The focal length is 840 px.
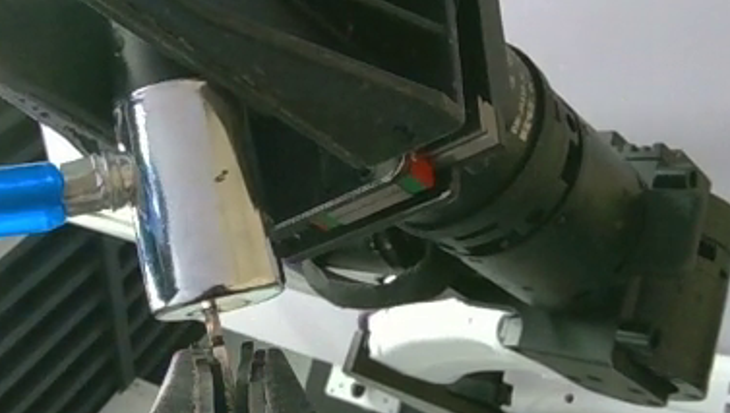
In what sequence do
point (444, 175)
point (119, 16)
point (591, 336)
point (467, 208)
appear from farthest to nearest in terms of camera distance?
point (591, 336)
point (467, 208)
point (444, 175)
point (119, 16)

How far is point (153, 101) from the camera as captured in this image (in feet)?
0.47

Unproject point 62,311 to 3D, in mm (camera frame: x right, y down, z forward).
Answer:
(-1363, 474, 3666)

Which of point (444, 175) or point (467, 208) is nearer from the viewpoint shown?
point (444, 175)

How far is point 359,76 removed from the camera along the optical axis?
0.15m

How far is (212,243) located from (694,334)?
0.22 meters

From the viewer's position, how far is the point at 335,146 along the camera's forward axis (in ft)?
0.54

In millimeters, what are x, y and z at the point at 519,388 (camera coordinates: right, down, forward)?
(88, 106, 511)

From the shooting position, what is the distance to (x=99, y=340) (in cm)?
390.9

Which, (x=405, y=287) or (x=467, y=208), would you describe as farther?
(x=405, y=287)

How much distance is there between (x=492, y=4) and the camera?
207 millimetres

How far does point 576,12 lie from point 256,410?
613 millimetres

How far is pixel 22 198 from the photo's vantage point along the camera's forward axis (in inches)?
5.98

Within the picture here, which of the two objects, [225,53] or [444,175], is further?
[444,175]

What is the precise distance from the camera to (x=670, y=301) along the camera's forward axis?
0.972ft

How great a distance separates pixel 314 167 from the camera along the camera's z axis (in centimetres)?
18.2

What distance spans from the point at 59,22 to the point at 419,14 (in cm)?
7.3

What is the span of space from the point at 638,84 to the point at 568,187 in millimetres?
463

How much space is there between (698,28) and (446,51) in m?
0.53

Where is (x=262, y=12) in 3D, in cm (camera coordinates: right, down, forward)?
(-1.9, -3.5, 15.0)

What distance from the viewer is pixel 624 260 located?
0.29 m

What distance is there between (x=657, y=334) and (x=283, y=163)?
0.16m

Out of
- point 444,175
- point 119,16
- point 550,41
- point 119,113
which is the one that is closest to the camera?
point 119,16
